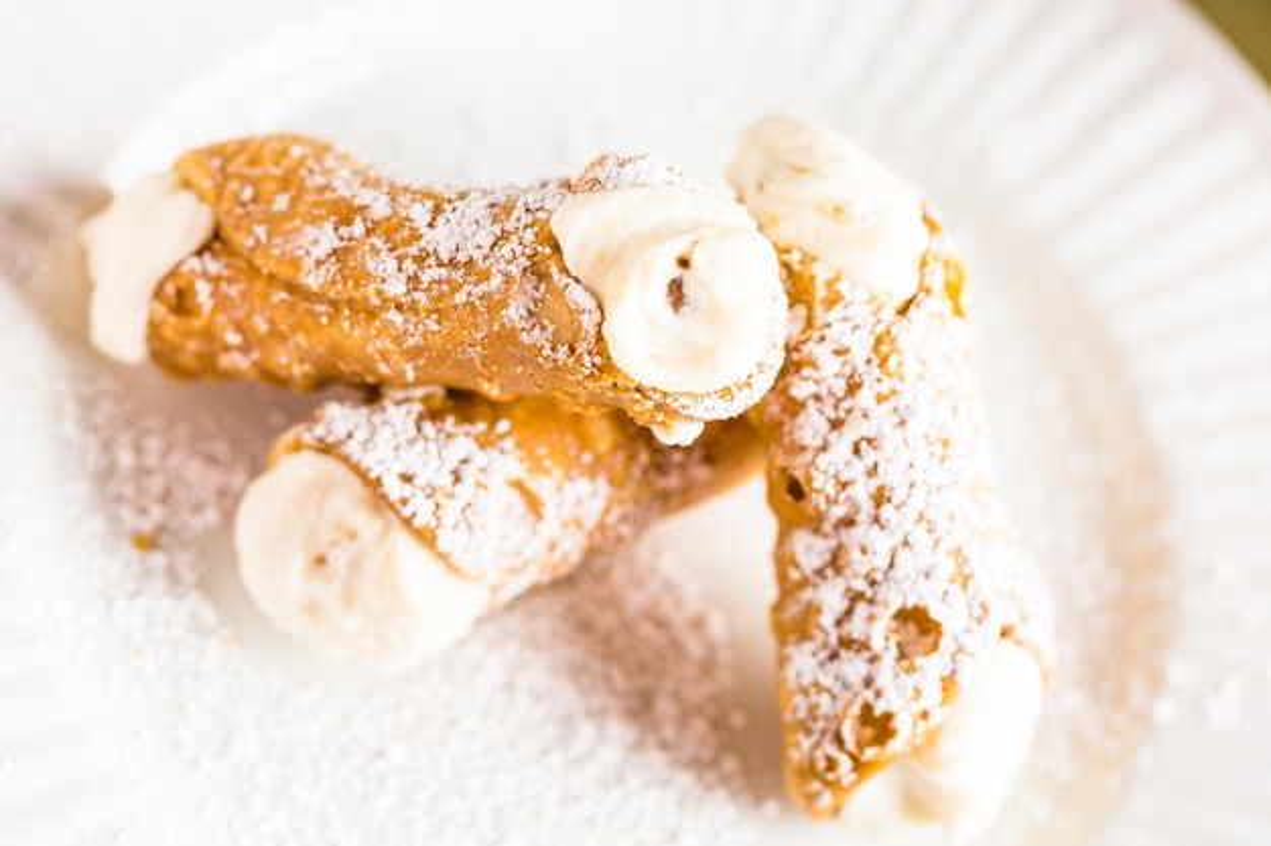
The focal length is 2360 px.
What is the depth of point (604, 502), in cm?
35.8
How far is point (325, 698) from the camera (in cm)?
36.4
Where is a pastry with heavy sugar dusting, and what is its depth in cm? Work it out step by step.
Location: (445, 283)
Endpoints: (92, 252), (780, 313)
Size in pixels = √((780 − 92)² + (313 − 252)²) = 691 px
Real size ≈ 9.8 cm
Depth = focal length × real size / size in pixels = 2360 × 9.8 / 691 = 33.5 cm
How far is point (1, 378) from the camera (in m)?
0.360
